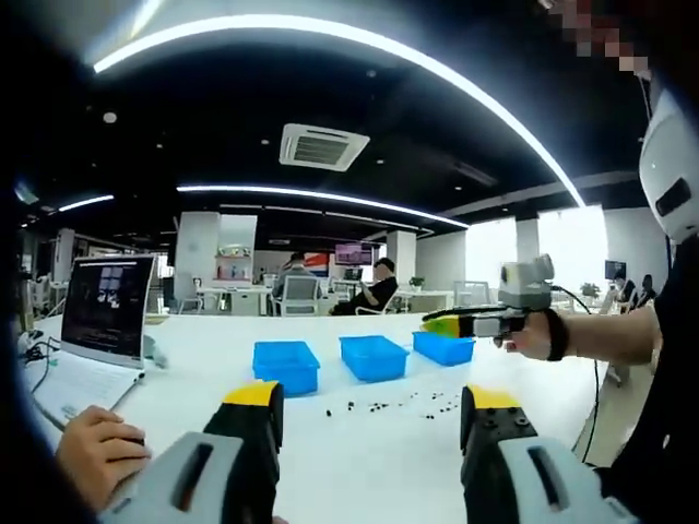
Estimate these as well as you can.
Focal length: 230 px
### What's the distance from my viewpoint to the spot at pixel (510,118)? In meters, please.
1.389 m.

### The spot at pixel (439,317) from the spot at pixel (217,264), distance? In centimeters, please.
Somewhere around 413.7 cm.

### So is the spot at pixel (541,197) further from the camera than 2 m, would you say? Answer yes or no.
yes

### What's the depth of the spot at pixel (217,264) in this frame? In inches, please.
It's 134.8 in away.

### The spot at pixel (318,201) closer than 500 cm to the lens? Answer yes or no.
yes

